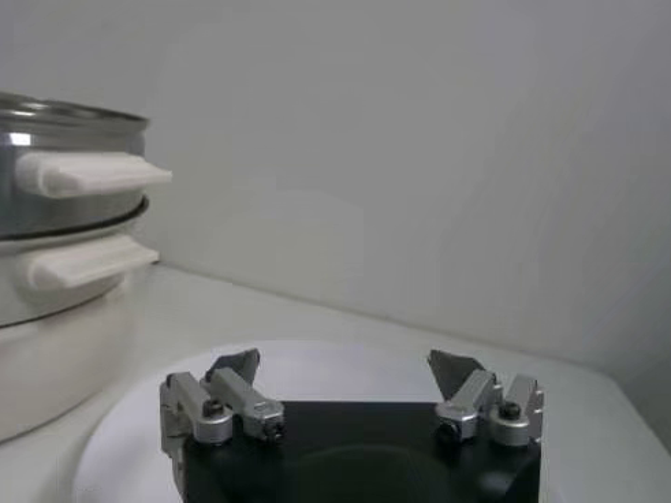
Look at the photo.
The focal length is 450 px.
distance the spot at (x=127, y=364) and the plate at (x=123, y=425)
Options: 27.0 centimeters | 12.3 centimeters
12.3 centimeters
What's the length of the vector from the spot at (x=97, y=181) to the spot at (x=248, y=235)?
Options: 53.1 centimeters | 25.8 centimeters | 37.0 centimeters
37.0 centimeters
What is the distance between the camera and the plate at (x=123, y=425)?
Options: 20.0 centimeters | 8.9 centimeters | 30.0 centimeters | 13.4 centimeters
30.0 centimeters
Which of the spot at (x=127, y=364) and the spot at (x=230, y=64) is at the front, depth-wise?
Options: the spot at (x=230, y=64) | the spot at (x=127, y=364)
the spot at (x=127, y=364)
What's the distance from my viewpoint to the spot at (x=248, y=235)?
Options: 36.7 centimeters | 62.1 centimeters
62.1 centimeters
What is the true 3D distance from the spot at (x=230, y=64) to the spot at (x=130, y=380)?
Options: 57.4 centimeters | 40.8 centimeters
40.8 centimeters
